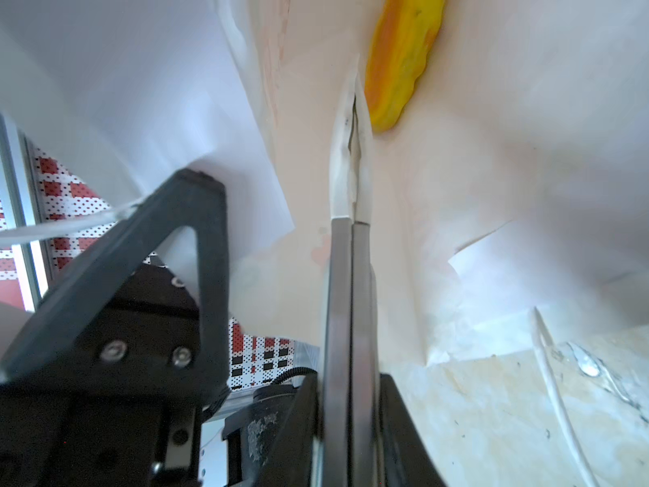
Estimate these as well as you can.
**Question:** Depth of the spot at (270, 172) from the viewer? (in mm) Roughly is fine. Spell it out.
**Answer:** ninety-nine millimetres

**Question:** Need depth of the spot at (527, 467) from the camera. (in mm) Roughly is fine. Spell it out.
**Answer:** one hundred fifty-five millimetres

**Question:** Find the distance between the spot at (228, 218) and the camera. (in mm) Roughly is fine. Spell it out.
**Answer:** one hundred two millimetres

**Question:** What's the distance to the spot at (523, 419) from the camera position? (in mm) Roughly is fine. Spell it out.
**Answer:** one hundred fifty-seven millimetres

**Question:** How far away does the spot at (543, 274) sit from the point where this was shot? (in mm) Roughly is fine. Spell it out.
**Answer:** one hundred forty-four millimetres

